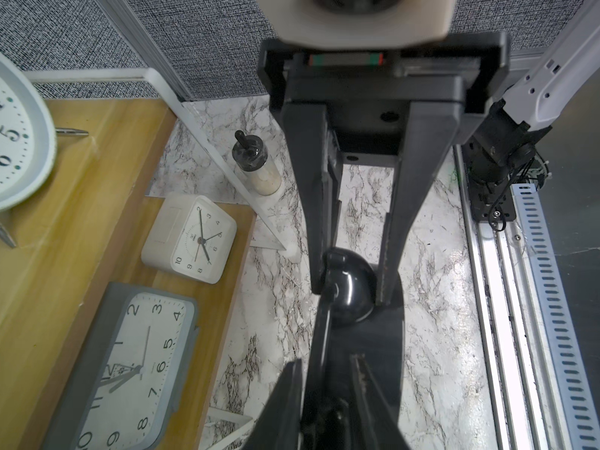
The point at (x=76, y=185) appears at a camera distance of 19.6cm.
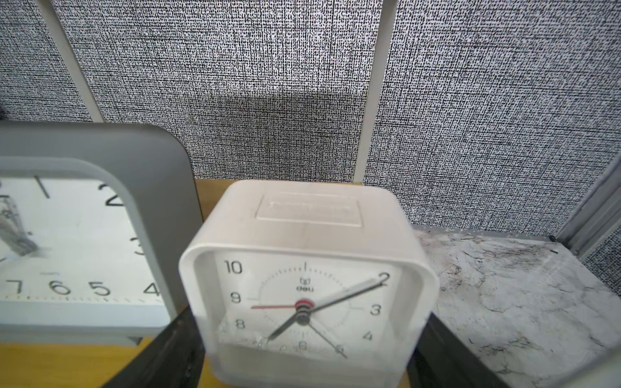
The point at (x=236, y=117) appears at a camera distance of 39.9cm.
